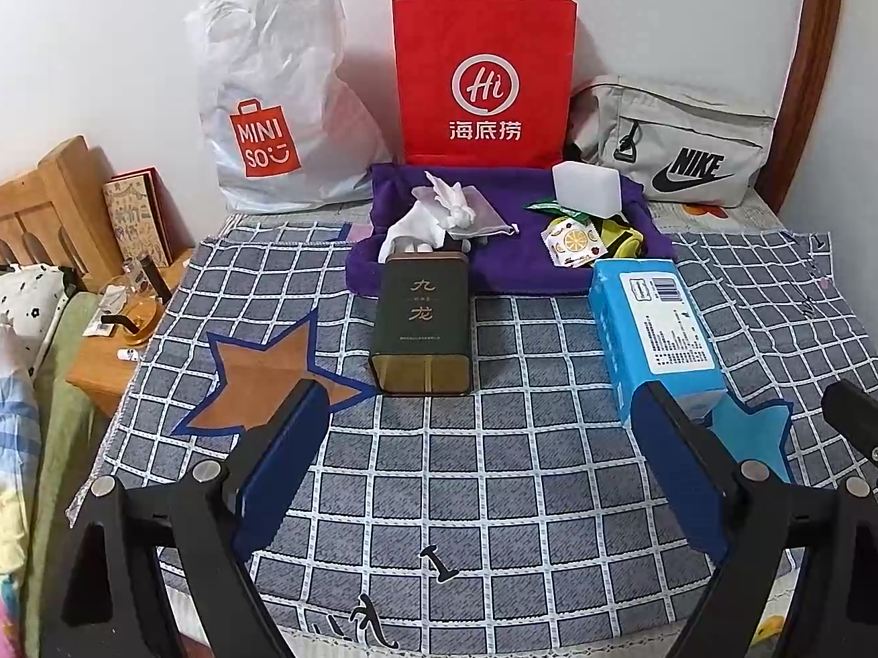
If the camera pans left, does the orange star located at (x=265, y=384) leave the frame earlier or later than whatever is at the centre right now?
later

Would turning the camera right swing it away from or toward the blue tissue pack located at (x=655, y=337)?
toward

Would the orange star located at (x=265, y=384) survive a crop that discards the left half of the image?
no

